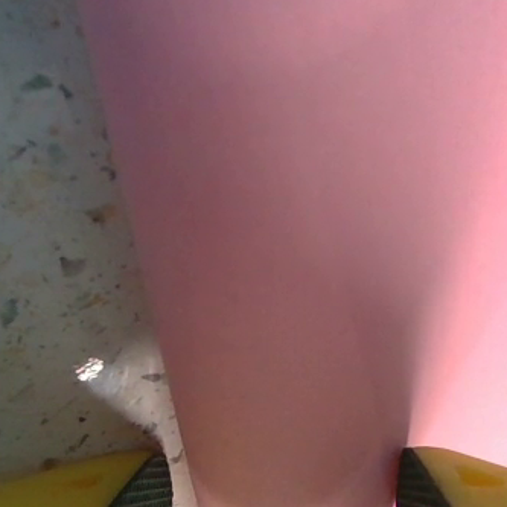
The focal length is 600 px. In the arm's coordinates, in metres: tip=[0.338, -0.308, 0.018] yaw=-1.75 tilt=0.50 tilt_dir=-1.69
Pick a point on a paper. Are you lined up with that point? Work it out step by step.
Paper: at (361, 197)
Spot straight below the gripper: (269, 463)
Error right in the picture ~ 0.016 m
Error up in the picture ~ 0.042 m
Picture right, in the arm's axes = (cos(yaw), sin(yaw)) = (cos(-1.75), sin(-1.75)) = (-0.178, -0.984)
Picture up, in the arm's axes = (-sin(yaw), cos(yaw)) = (0.984, -0.178)
Move = error right * picture right + error up * picture up = 0.016 * (-0.178, -0.984) + 0.042 * (0.984, -0.178) = (0.038, -0.023) m
Goal = tip + move = (0.338, -0.308) + (0.038, -0.023) = (0.376, -0.331) m
Distance to move = sqrt(0.038**2 + (-0.023)**2) = 0.044 m
Lined up (within 0.02 m)? 0.044 >= 0.02, so no
